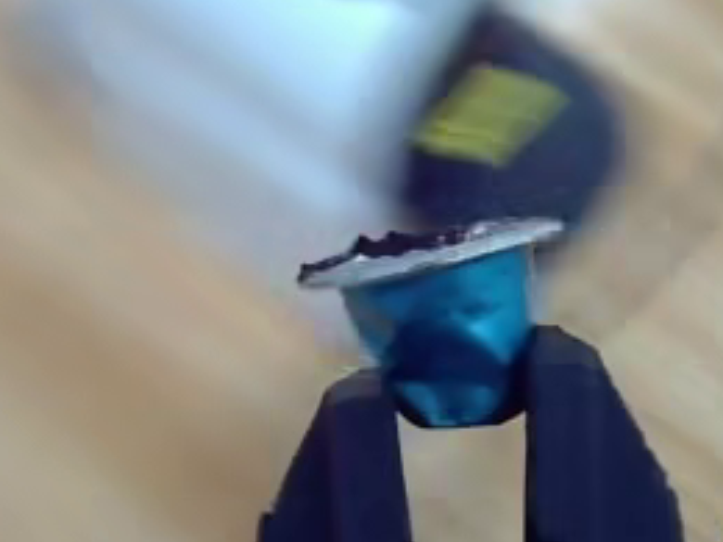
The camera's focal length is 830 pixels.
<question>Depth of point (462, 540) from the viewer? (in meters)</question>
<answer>About 0.403 m.</answer>
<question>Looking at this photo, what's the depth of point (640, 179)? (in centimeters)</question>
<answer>About 50.9 cm.</answer>
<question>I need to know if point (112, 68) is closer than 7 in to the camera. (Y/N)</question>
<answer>N.</answer>
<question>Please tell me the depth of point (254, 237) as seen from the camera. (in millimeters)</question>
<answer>About 415 mm.</answer>
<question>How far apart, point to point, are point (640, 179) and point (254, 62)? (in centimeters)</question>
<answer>About 29.5 cm.</answer>
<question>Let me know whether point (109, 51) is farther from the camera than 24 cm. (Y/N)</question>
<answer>Y.</answer>
